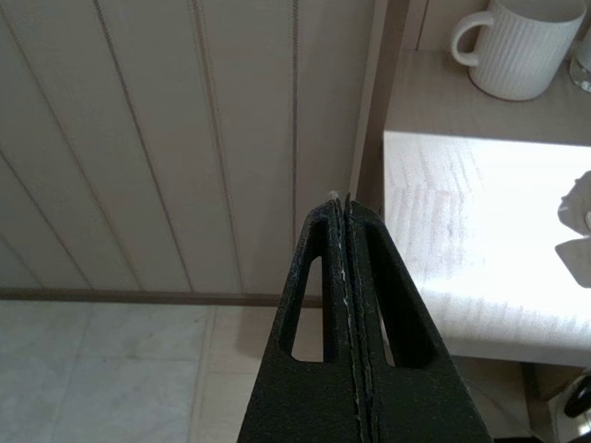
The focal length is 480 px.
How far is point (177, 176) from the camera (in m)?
0.78
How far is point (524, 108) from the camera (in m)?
0.52
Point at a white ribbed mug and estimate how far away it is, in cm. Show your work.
Location: (537, 38)
Opposite edges: (476, 12), (562, 59)
Apparent size = √((562 - 476)² + (59 - 12)²) = 98 px
Actual size ≈ 10.5 cm
Depth = focal length × actual size / apparent size = 480 × 10.5 / 98 = 51.4 cm
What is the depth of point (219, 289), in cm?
109.0
